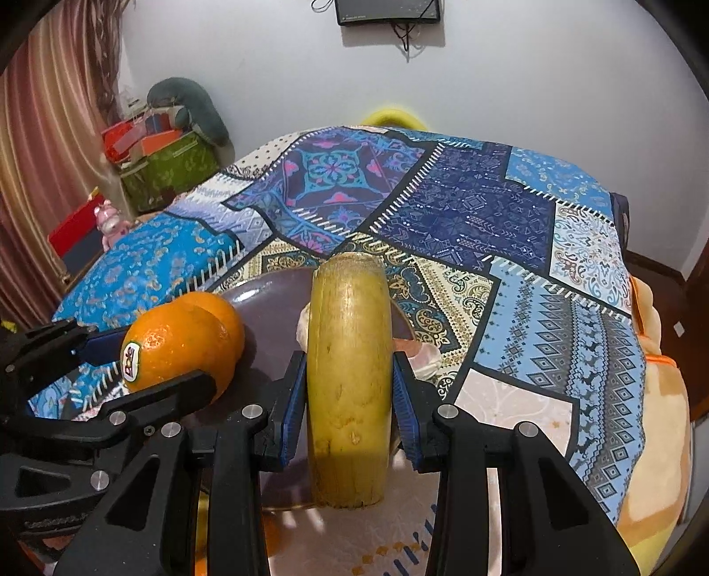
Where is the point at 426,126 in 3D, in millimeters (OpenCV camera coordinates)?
(341, -714, 974)

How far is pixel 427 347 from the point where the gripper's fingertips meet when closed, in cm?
5.3

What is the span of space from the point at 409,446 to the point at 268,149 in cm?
48.0

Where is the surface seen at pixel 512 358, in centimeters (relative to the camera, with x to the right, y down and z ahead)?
(12.7, 4.9, 17.8)

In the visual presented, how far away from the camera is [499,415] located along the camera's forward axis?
0.149m

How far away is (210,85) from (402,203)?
1435 millimetres

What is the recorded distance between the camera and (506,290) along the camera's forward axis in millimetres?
228

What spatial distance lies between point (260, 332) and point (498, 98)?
119.5 centimetres

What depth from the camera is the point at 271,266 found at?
0.909 ft

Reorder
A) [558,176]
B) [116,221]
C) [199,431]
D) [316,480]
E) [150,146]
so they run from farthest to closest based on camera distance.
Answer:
1. [150,146]
2. [116,221]
3. [558,176]
4. [316,480]
5. [199,431]

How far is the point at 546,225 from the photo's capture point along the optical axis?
0.267m

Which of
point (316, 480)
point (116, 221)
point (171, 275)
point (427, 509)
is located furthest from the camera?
point (116, 221)

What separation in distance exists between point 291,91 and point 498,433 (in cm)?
138.0

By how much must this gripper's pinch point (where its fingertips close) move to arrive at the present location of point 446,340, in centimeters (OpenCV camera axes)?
(7.7, 0.0, 7.3)

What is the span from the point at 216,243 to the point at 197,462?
0.245m

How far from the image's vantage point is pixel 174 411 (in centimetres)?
8.3

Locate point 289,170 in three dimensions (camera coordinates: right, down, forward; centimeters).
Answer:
(-7.8, -16.8, 34.2)

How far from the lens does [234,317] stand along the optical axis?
18.2cm

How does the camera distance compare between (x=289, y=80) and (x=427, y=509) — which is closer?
(x=427, y=509)

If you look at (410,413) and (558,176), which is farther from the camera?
(558,176)

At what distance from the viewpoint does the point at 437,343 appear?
20.1cm

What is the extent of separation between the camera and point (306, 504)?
0.364ft

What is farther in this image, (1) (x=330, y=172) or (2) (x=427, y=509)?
(1) (x=330, y=172)

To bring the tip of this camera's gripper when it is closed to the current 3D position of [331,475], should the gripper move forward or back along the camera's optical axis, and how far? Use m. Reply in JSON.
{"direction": "back", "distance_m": 0.042}

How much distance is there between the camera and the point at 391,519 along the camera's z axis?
0.369 ft

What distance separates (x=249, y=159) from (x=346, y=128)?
0.614 ft

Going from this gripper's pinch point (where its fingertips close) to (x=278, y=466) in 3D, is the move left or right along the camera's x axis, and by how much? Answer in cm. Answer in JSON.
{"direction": "left", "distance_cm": 2.0}
